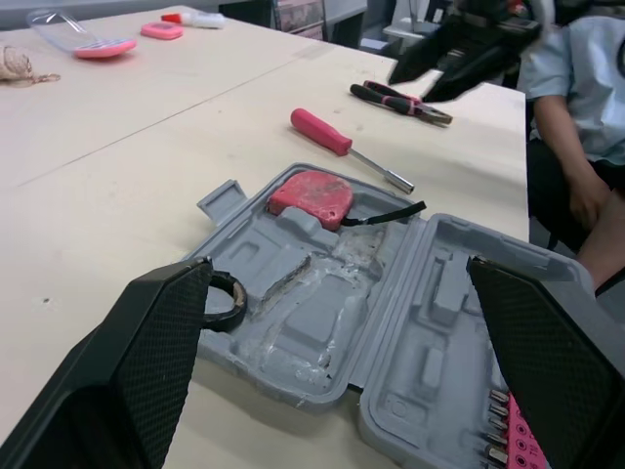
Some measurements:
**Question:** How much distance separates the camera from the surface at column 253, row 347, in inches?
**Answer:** About 8.2 inches

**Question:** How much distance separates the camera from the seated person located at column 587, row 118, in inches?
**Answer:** About 34.3 inches

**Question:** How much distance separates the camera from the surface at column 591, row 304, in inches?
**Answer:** About 2.6 inches

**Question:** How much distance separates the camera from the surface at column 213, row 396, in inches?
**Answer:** About 7.5 inches

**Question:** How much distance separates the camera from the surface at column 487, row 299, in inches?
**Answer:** About 3.6 inches

